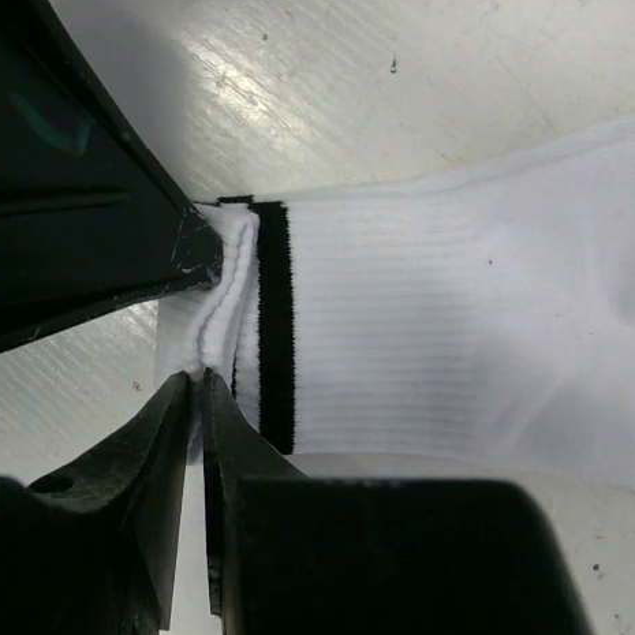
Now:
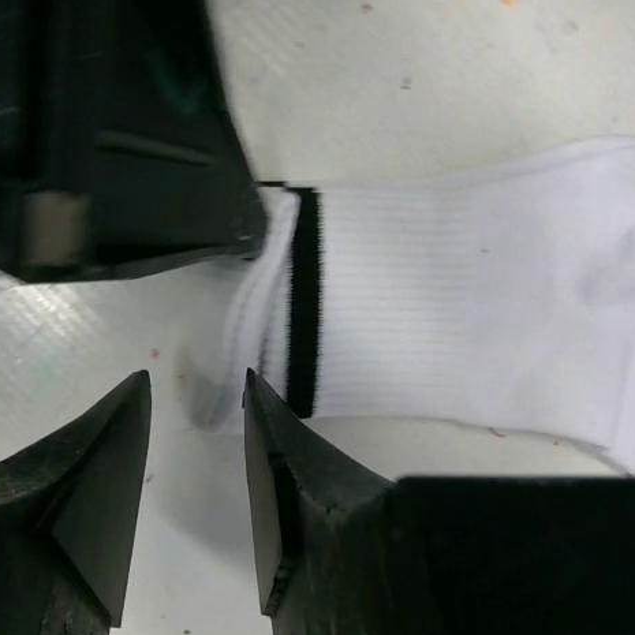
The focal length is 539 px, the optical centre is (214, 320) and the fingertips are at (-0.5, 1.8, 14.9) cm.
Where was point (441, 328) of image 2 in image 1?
[439, 354]
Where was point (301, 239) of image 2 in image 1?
[267, 261]
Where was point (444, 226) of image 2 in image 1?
[441, 234]
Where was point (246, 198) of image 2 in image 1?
[185, 227]
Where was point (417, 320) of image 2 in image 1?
[409, 346]
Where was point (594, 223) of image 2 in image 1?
[631, 220]
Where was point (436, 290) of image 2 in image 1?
[432, 310]
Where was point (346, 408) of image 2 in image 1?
[329, 445]
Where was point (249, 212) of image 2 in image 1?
[192, 240]
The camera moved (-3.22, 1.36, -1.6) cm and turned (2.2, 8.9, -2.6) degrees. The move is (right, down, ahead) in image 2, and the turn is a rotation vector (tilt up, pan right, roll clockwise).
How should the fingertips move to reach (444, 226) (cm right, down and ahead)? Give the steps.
In image 1: (441, 234)
Lens distortion: small
With the camera's turn undone = (441, 234) rotated by (-2.2, -8.9, 2.6) degrees = (350, 267)
Shift in x = 350 - 444 = -94 px
Pixels from centre = 350 - 214 = 136 px
Depth = (focal length * move right - pixels from centre * move ahead) / shift = (539 * (-3.22) - 136 * (-1.6)) / (-94) = (-1735.58 - (-217.6)) / (-94) = -1517.98 / (-94) = 16.1 cm
Right of the camera = (x - centre x) * depth / focal length = (444 - 214) * 16.1 / 539 = 6.9 cm
Down from the camera = (y - centre y) * depth / focal length = (226 - 320) * 16.1 / 539 = -2.8 cm
Offset = (right, down, depth) - fingertips = (6.9, -2.8, 16.1) - (-0.5, 1.8, 14.9) = (7.4, -4.6, 1.2) cm
Would the fingertips close on that exact spot? no
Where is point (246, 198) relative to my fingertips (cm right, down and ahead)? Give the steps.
In image 1: (185, 227)
Lens distortion: small
With the camera's turn undone = (185, 227) rotated by (-2.2, -8.9, 2.6) degrees = (104, 243)
Shift in x = 104 - 246 = -142 px
Pixels from centre = 104 - 214 = -110 px
Depth = (focal length * move right - pixels from centre * move ahead) / shift = (539 * (-3.22) - (-110) * (-1.6)) / (-142) = (-1735.58 - 176) / (-142) = -1911.58 / (-142) = 13.5 cm
Right of the camera = (x - centre x) * depth / focal length = (246 - 214) * 13.5 / 539 = 0.8 cm
Down from the camera = (y - centre y) * depth / focal length = (198 - 320) * 13.5 / 539 = -3.1 cm
Offset = (right, down, depth) - fingertips = (0.8, -3.1, 13.5) - (-0.5, 1.8, 14.9) = (1.3, -4.9, -1.4) cm
Would the fingertips close on that exact spot? no
